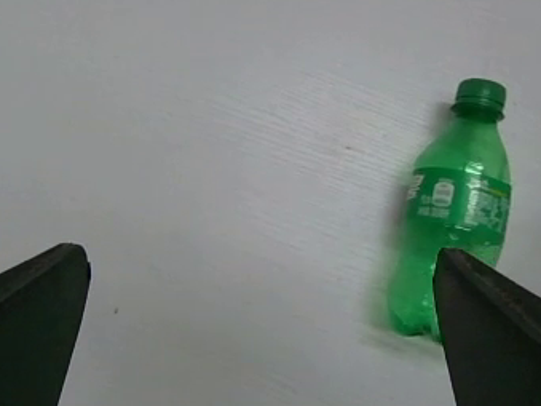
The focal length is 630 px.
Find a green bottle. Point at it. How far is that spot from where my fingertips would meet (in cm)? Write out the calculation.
Where the fingertips would meet: pixel (257, 260), depth ≈ 14.9 cm
Green bottle: pixel (460, 184), depth ≈ 34.6 cm
Forward = object depth − fingertip depth = 34.6 − 14.9 = 19.7 cm
Right of the fingertips ≈ 10.5 cm
Down from the fingertips ≈ -2.0 cm
Straight-line distance = √(forward² + right² + down²) = √(19.7² + 10.5² + (-2.0)²) = 22.4 cm
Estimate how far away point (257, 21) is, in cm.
42.2
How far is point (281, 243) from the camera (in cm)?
40.1
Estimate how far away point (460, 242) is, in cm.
34.5
